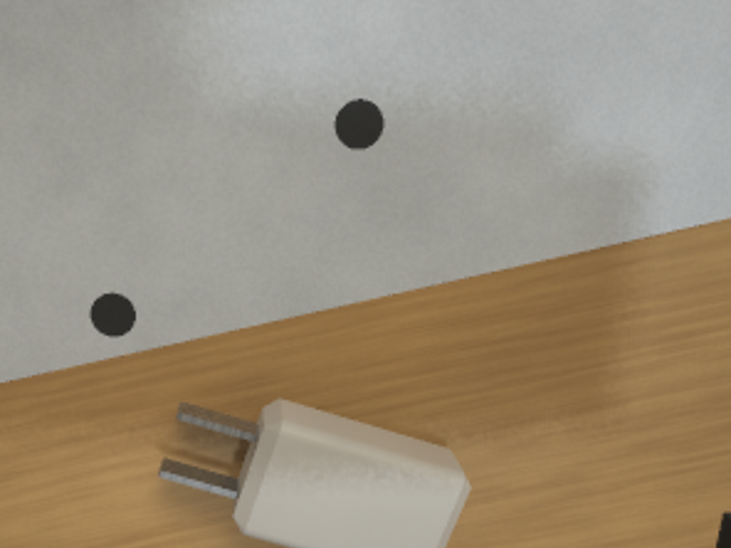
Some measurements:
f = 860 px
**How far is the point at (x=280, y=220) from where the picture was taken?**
167 mm

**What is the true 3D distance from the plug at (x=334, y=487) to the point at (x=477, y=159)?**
67 mm

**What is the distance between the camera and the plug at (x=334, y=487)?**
162 mm

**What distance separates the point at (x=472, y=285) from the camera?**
174 mm

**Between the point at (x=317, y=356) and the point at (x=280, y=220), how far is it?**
28 mm

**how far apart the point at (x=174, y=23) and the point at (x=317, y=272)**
53 mm

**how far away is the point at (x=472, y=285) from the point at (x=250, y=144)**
51 mm

